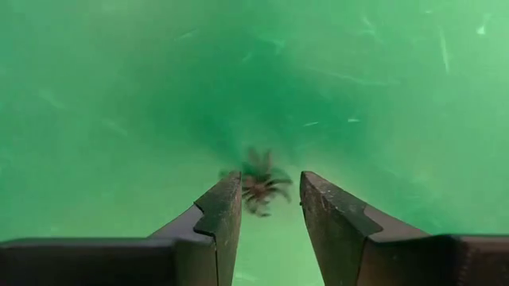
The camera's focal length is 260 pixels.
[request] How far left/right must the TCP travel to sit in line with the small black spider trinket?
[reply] 0.7 centimeters left
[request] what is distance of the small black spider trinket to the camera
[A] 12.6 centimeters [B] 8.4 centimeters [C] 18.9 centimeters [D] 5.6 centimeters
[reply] [A] 12.6 centimeters
